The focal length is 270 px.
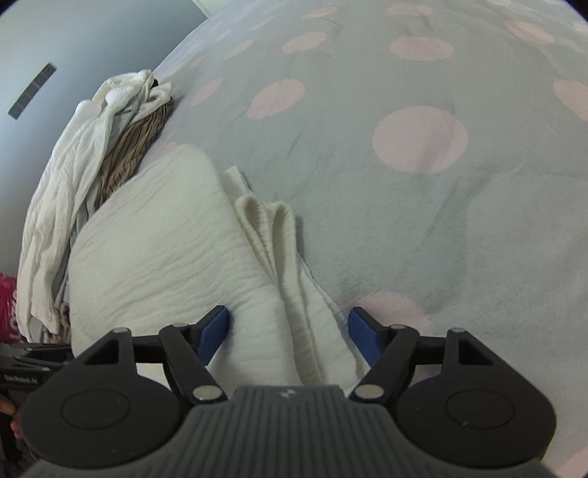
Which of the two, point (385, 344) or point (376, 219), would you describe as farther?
point (376, 219)

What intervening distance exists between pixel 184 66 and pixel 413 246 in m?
0.771

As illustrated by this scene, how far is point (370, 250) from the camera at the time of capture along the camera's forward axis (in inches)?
6.32

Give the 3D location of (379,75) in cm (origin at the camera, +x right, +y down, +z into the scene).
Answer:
(8.8, -16.7, 22.0)

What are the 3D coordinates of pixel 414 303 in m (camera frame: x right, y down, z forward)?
(0.067, 0.030, 0.136)

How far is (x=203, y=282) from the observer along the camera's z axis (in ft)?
0.442

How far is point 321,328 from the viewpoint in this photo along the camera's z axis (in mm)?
152

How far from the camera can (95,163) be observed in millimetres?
354

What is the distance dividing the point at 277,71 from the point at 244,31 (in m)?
0.355

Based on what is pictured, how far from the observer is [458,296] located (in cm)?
12.5

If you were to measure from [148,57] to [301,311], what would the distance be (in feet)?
7.684

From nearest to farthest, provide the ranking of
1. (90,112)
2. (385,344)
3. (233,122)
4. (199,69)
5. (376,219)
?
(385,344) → (376,219) → (233,122) → (90,112) → (199,69)

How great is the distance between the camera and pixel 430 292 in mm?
134

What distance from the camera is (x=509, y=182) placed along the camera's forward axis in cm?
12.9

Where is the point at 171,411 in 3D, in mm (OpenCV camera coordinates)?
(-24, 34, 46)

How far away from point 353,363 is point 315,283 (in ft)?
0.177

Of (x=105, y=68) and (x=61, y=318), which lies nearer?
(x=61, y=318)

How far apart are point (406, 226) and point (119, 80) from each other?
59.4 cm

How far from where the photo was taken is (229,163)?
0.262 meters

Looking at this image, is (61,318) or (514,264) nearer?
(514,264)

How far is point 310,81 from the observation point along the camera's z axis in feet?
0.870

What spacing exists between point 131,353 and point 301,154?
0.642ft

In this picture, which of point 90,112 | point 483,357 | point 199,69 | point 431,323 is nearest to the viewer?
point 483,357
